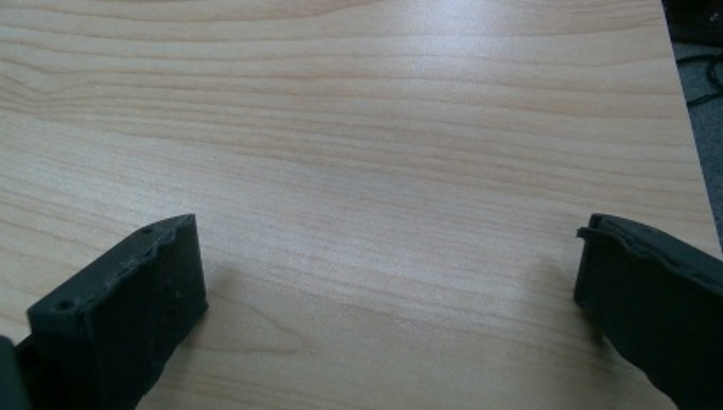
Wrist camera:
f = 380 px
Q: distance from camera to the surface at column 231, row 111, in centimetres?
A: 12.2 centimetres.
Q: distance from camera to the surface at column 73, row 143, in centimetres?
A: 11.6 centimetres.
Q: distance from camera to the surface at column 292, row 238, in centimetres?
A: 10.3 centimetres.
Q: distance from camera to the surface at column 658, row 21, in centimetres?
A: 14.2 centimetres.
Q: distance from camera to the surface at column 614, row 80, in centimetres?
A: 12.9 centimetres.
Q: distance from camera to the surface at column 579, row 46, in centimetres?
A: 13.6 centimetres.
